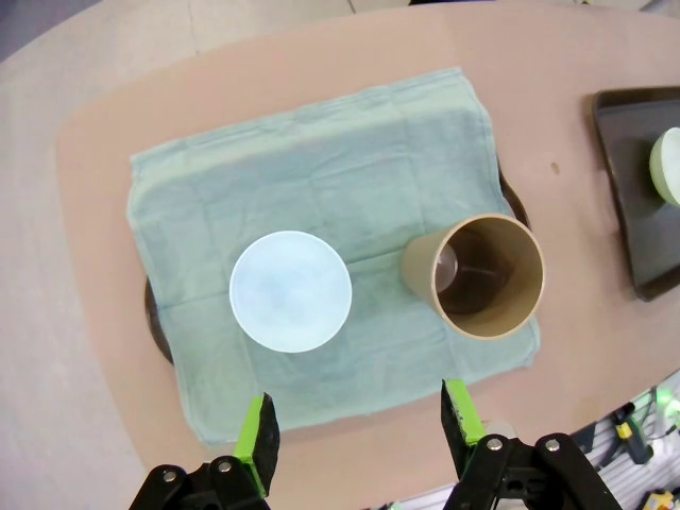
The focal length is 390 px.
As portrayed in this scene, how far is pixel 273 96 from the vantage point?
0.387m

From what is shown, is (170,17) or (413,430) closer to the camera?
(413,430)

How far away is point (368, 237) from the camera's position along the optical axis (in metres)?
0.396

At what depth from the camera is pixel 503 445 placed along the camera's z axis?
0.301 feet

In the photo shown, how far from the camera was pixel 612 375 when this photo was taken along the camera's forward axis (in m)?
0.447

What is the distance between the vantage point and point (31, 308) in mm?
937

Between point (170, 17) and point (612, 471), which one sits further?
point (170, 17)

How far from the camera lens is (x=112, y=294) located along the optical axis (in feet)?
1.235

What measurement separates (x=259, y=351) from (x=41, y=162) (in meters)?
1.085

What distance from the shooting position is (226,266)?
37.9 centimetres

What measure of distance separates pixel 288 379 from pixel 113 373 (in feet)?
0.676

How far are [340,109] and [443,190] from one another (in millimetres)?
139

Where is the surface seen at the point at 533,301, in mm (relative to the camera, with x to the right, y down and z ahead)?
(140, 27, 247)

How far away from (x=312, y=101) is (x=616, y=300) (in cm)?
48.5

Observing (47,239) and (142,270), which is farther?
(47,239)

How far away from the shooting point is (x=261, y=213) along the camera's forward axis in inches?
14.92

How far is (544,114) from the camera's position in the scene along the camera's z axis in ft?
1.424

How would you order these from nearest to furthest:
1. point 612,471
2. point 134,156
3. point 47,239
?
point 134,156 < point 612,471 < point 47,239

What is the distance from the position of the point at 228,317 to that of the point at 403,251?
0.635 feet

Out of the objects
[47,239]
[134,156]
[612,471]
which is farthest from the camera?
[47,239]

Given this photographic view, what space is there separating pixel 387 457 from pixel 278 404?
163mm

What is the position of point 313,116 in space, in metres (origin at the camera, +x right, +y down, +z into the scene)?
(-0.022, -0.152, 0.381)

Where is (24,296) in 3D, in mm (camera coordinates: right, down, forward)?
(-979, 107, 933)
